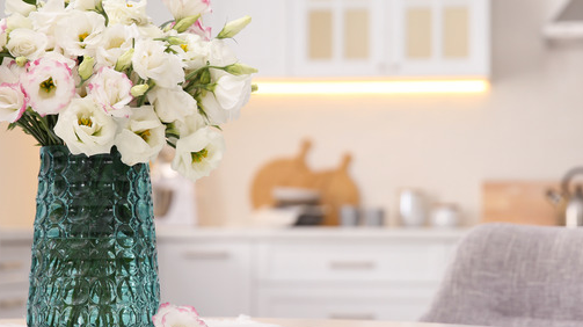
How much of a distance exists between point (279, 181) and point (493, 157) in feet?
3.00

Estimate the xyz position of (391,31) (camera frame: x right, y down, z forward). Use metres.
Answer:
(0.40, -0.53, 4.07)

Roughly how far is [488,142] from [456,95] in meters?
0.24

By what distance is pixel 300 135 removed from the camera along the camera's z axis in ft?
14.5

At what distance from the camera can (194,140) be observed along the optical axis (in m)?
1.18

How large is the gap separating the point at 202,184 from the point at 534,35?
5.15ft

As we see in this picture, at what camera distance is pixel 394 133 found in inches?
171

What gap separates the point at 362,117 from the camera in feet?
14.3

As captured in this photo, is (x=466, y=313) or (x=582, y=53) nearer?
(x=466, y=313)

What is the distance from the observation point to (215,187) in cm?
449

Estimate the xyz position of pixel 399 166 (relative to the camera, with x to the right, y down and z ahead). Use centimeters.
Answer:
(46, 1, 433)

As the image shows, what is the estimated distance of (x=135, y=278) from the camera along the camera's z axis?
1241 mm

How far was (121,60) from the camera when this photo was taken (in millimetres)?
1155

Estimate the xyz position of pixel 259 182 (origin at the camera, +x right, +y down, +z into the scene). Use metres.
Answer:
(-0.14, 0.08, 4.42)

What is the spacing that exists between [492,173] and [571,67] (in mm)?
550

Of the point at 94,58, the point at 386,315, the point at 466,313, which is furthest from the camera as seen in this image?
the point at 386,315

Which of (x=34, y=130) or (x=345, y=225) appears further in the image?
(x=345, y=225)

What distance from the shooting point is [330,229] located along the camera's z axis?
3948 mm

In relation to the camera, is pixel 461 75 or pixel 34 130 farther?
pixel 461 75

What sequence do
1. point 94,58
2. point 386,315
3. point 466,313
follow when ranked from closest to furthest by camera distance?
point 94,58 → point 466,313 → point 386,315

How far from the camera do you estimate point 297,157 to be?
4.40m

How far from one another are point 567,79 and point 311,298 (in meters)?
1.42

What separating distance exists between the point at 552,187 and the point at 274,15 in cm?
134
